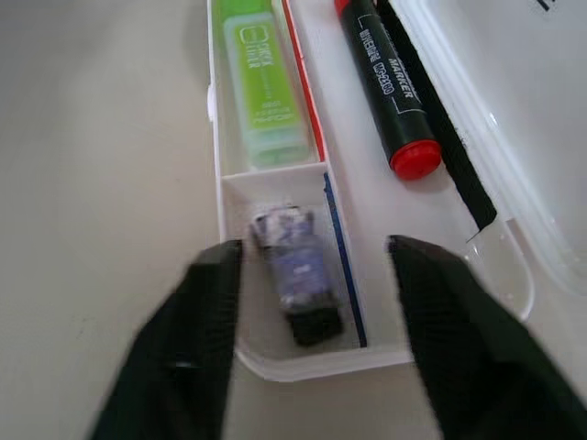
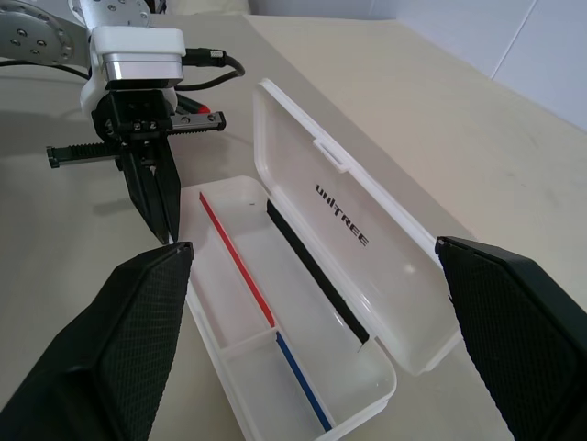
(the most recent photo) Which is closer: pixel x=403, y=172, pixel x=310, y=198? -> pixel x=310, y=198
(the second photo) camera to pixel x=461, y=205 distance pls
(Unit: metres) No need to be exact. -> 0.37 meters
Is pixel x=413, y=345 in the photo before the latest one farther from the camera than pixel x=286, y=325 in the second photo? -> no
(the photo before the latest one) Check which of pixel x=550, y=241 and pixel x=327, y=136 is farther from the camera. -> pixel x=327, y=136
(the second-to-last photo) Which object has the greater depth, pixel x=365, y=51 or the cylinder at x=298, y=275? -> pixel x=365, y=51
